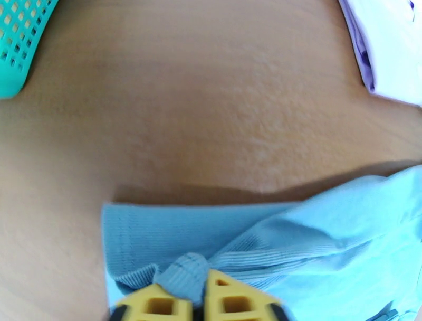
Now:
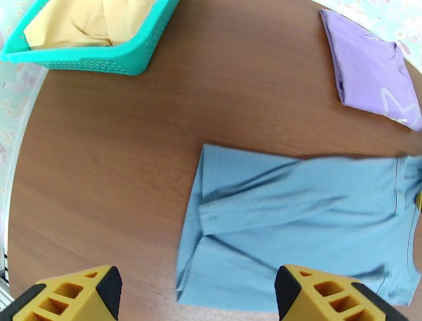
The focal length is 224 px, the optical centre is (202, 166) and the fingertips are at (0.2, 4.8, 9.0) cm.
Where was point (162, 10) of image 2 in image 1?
out of view
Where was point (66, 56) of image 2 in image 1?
out of view
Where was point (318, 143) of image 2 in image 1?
[333, 169]
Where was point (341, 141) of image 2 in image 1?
[368, 157]
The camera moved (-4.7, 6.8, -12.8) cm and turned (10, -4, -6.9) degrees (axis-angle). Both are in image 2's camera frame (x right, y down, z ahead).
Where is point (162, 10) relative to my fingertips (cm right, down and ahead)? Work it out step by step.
Match in image 1: out of view, so can't triangulate
Depth by eye ≈ 17.5 cm
Right of the camera ≈ -4.0 cm
Down from the camera ≈ -15.3 cm
From the fingertips = (right, down, depth) - fingertips = (-4.0, -15.3, 17.5) - (0.2, 4.8, 9.0) = (-4.2, -20.1, 8.5) cm
If I closed now, would that point be between the fingertips? no
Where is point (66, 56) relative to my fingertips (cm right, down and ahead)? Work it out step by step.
Match in image 1: out of view, so can't triangulate
Depth by eye ≈ 16.6 cm
Right of the camera ≈ -13.5 cm
Down from the camera ≈ -10.9 cm
From the fingertips = (right, down, depth) - fingertips = (-13.5, -10.9, 16.6) - (0.2, 4.8, 9.0) = (-13.7, -15.7, 7.6) cm
If I closed now, would that point be between the fingertips? no
